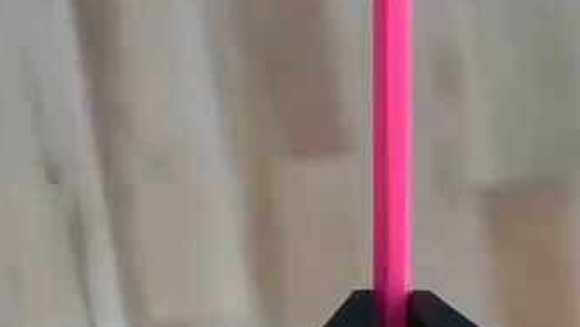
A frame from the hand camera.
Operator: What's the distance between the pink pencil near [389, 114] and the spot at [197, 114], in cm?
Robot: 11.2 cm
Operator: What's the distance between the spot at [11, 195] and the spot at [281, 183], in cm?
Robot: 9.1 cm
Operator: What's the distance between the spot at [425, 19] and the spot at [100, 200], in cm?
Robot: 13.0 cm
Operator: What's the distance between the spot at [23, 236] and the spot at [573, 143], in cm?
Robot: 19.8 cm
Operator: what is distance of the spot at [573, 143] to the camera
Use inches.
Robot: 7.9 in
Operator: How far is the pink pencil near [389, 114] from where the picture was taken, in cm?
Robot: 9.9 cm
